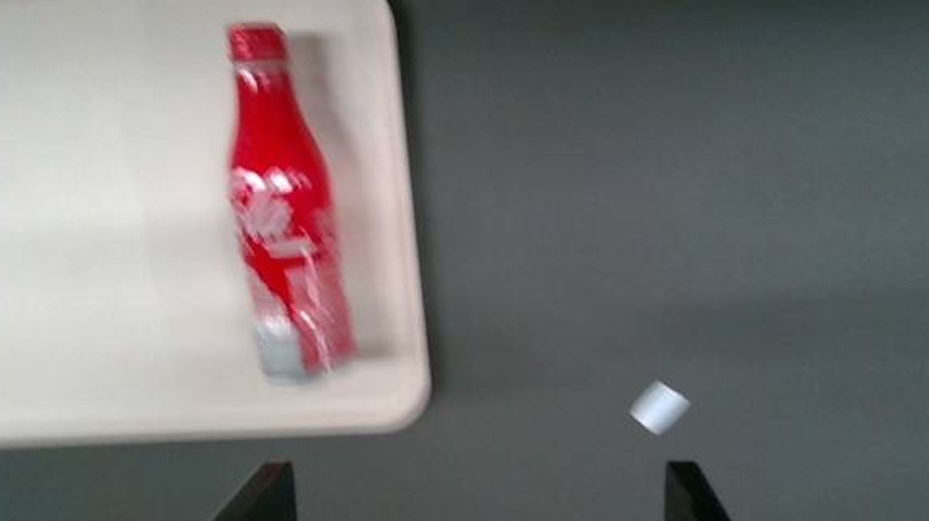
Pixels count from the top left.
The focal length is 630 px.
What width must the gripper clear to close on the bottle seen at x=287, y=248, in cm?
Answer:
Looks like 4.8 centimetres.
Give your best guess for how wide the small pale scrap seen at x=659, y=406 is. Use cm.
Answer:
It's about 3.0 centimetres across.
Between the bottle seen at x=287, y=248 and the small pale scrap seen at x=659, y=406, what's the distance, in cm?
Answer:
I get 24.0 centimetres.
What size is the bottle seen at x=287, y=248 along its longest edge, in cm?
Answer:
About 18.2 centimetres, I think.
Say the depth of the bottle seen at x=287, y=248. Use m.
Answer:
Depth: 0.320 metres.
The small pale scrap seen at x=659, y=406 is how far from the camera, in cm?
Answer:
Somewhere near 39.3 centimetres.
